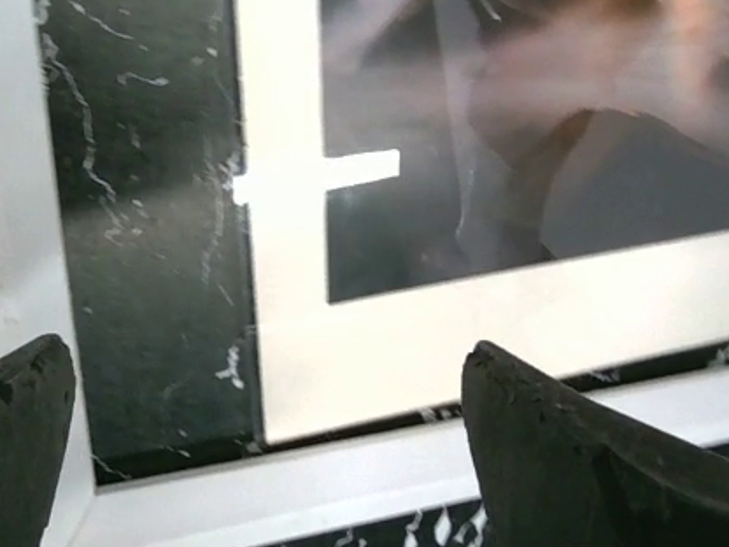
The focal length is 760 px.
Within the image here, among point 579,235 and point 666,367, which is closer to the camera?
point 579,235

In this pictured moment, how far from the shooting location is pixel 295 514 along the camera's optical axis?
0.261 meters

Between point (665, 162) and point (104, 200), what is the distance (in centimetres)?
20.7

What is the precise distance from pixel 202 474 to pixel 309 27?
5.95 inches

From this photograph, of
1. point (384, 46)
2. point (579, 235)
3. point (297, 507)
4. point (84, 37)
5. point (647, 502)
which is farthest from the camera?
point (579, 235)

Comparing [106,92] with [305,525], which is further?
[305,525]

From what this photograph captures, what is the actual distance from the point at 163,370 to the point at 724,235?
0.230 metres

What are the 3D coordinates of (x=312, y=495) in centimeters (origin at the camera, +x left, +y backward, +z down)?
(1.9, -26.4, 7.7)

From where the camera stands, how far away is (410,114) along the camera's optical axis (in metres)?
0.250

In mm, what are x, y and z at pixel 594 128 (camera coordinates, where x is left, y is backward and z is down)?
(-81, -280, -52)

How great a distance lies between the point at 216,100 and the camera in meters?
0.225

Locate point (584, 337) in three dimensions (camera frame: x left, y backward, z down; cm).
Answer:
(-8.6, -31.4, 2.5)

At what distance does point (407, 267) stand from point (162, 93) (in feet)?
0.341

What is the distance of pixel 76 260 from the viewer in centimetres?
22.4

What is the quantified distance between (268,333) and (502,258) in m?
0.091

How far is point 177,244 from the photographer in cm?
23.5

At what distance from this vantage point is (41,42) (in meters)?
0.199

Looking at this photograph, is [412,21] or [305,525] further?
[305,525]

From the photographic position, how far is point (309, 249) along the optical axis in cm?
25.2

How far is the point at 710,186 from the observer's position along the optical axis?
0.312m

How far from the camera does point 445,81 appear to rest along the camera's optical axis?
25.1cm

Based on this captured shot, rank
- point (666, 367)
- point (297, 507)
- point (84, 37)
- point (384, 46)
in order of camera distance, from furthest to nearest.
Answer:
point (666, 367) > point (297, 507) > point (384, 46) > point (84, 37)

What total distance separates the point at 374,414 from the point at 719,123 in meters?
0.171
